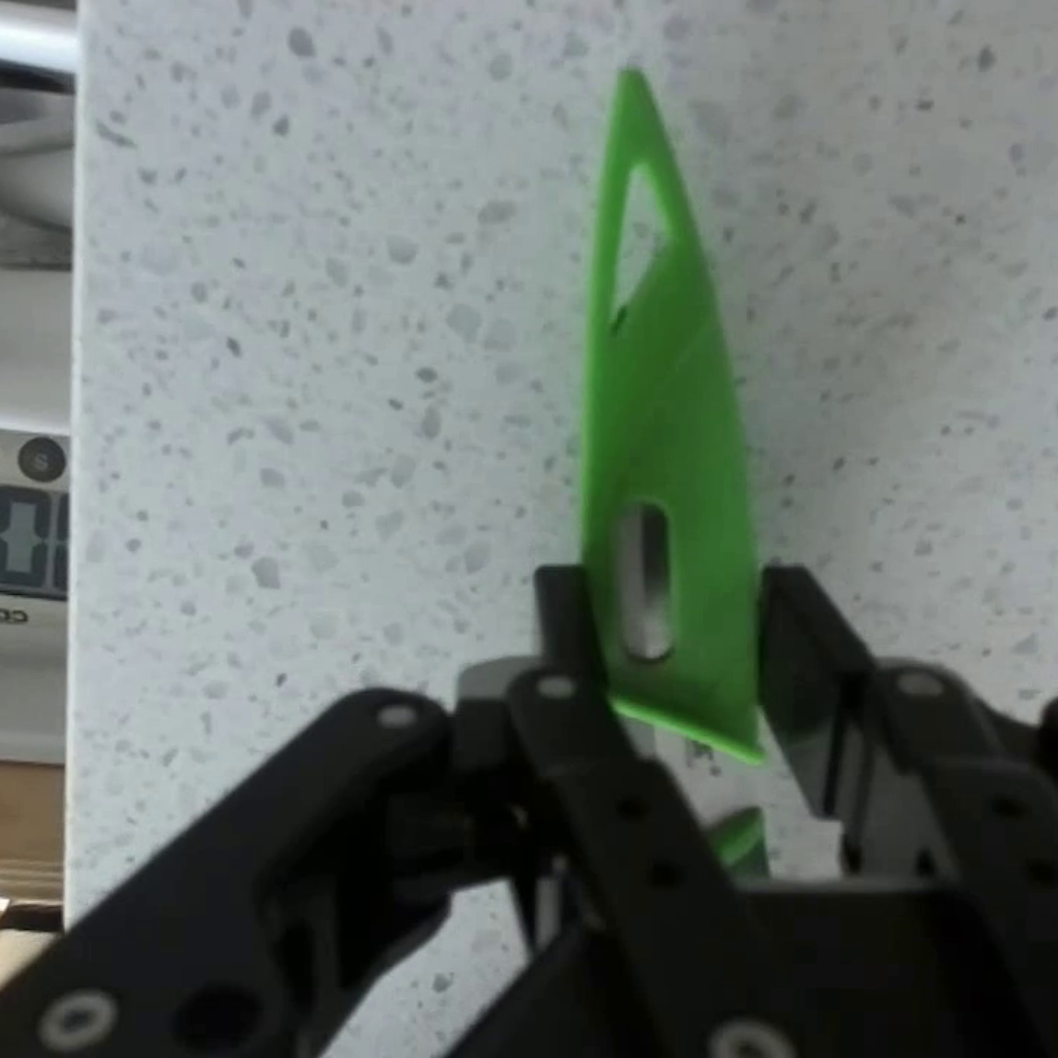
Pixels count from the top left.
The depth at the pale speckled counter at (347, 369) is 0.17 m.
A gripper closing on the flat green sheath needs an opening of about 0.02 m.
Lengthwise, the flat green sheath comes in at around 0.09 m.
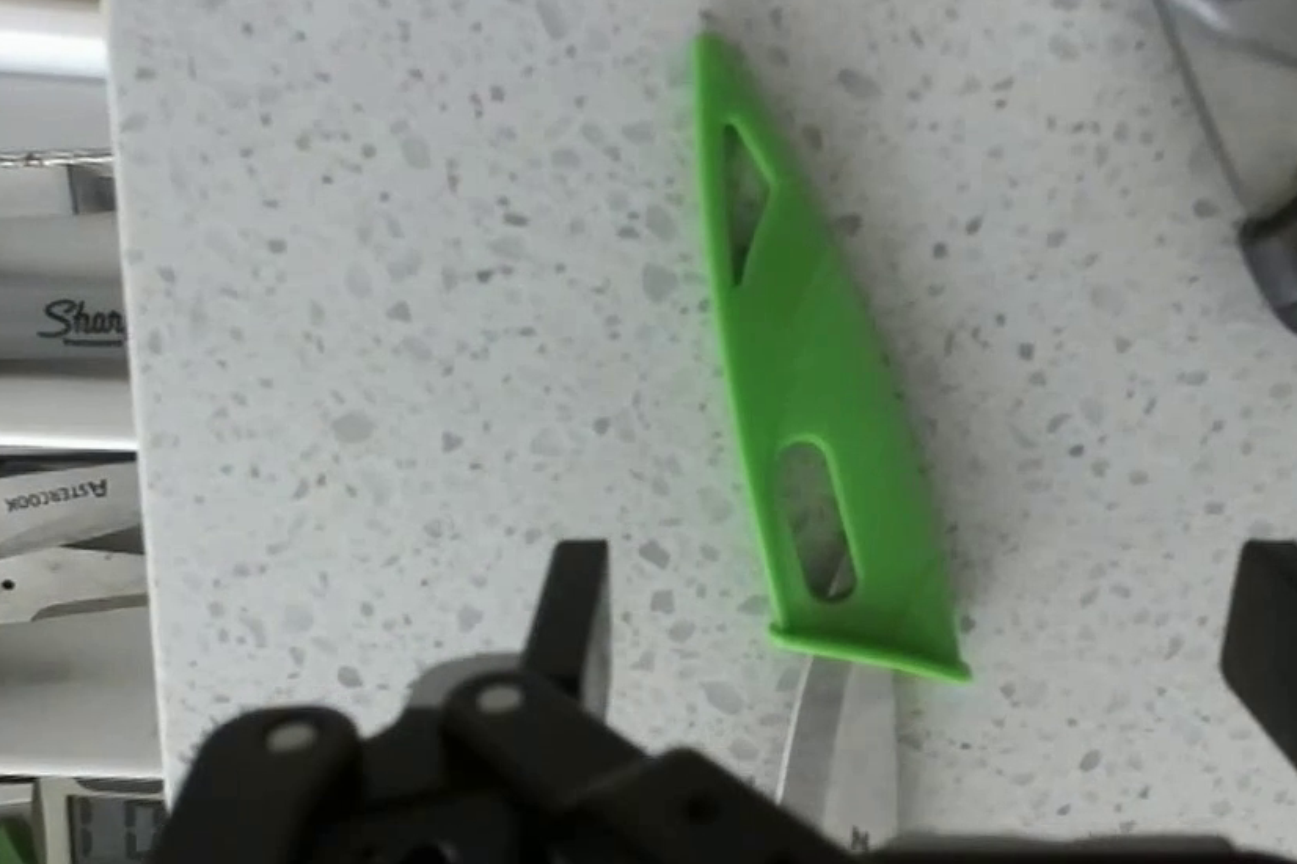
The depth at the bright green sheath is 0.17 m.
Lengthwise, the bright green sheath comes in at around 0.08 m.
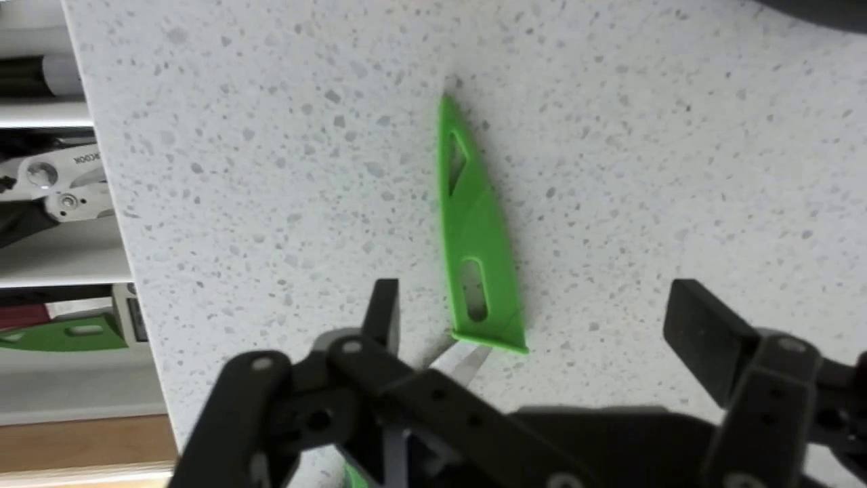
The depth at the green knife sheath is 0.18 m.
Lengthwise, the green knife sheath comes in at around 0.09 m.
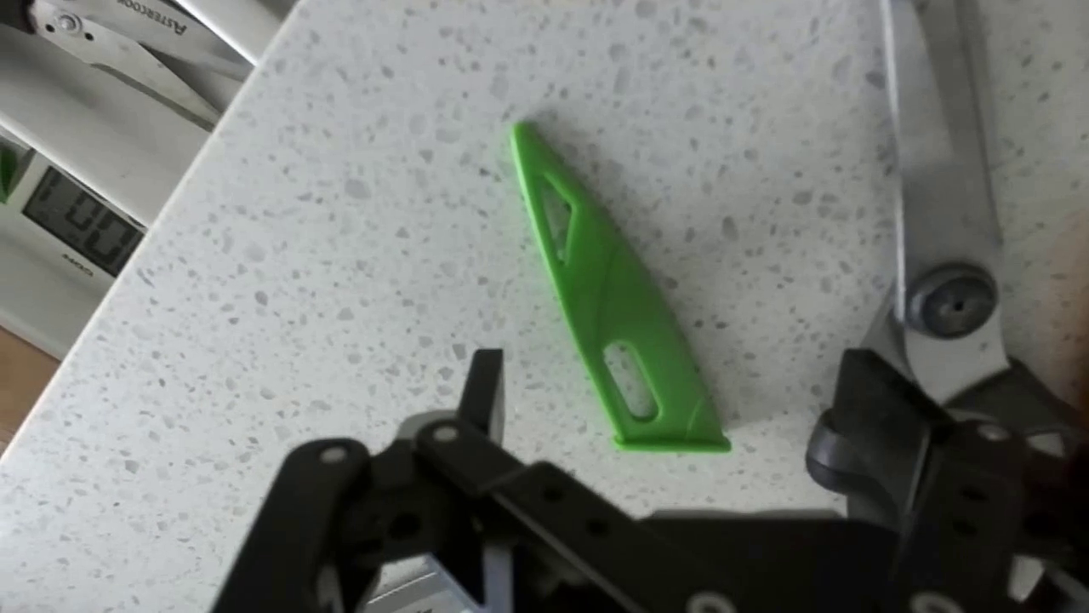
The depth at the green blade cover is 0.15 m.
